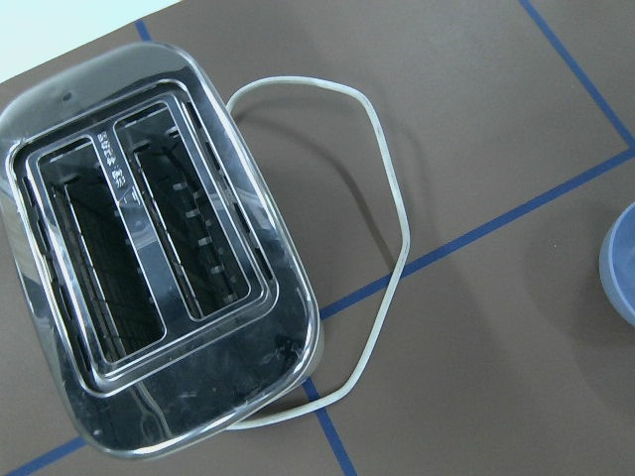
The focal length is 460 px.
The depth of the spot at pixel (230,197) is 280 mm.
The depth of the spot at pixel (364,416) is 414 mm.
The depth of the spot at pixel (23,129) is 297 mm.
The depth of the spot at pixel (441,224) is 457 mm.
